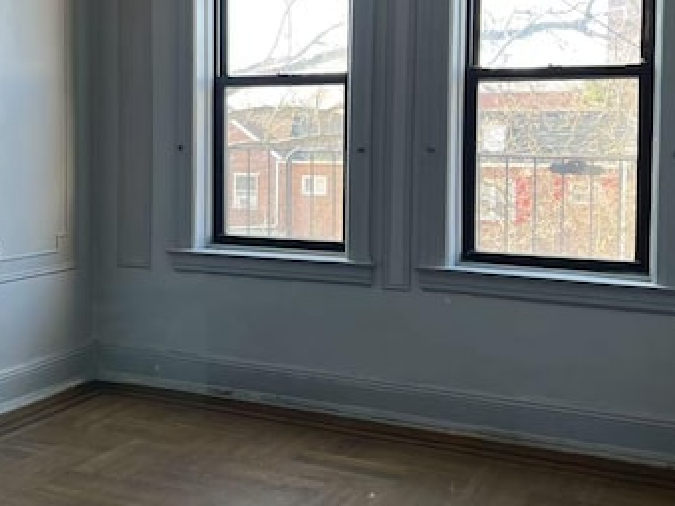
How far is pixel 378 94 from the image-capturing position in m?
4.02

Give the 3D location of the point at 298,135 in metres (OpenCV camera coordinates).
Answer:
(-0.18, -0.54, 4.31)

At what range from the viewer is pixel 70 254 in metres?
4.45

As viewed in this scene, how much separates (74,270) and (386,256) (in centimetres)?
153

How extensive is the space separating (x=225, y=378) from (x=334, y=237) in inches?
33.1

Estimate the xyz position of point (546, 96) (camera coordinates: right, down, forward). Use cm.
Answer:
(84, -63, 388)

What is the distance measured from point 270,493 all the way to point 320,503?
184mm

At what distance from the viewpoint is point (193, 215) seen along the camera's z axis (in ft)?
14.4

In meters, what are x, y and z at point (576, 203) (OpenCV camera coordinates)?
(0.95, -0.20, 3.89)

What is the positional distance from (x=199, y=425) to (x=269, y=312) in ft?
2.04

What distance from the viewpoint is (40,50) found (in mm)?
4138

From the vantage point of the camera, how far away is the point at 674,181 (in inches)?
144

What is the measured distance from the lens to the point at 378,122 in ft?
13.2

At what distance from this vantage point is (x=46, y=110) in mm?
4209

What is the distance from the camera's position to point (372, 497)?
10.9ft

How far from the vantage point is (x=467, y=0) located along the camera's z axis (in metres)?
3.94

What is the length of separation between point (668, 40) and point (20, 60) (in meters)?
2.65

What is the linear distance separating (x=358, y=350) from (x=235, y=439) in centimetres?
69
